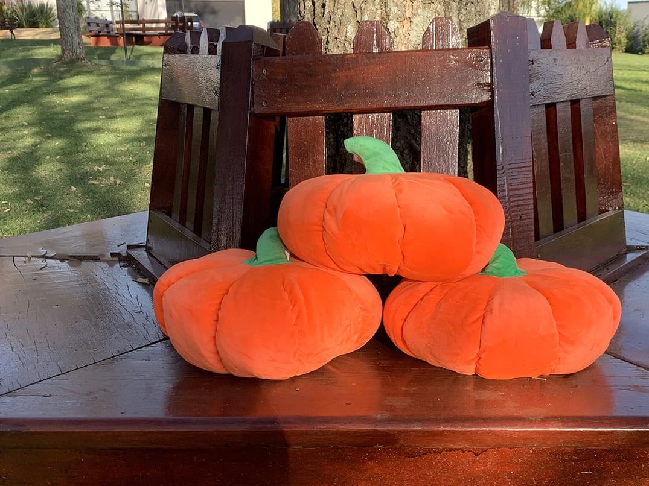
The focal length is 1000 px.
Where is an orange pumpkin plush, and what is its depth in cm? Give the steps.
Position in the image: (505, 318)
Edge pixels: (383, 321), (620, 316)
Size in pixels = sqrt((620 - 383)^2 + (321 - 316)^2) = 237 px
True size: about 34.3 cm
Distance from the camera = focal length * true size / size in pixels = 1000 * 34.3 / 237 = 144.7 cm
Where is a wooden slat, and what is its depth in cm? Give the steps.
Position in the image: (507, 126)
Edge pixels: (500, 13), (518, 256)
Size in pixels = sqrt((518 - 500)^2 + (256 - 13)^2) = 244 px
True size: about 41.6 cm
Distance from the camera = focal length * true size / size in pixels = 1000 * 41.6 / 244 = 170.5 cm
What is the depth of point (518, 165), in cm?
170.8
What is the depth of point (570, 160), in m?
1.97
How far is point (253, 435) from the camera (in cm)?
136.3
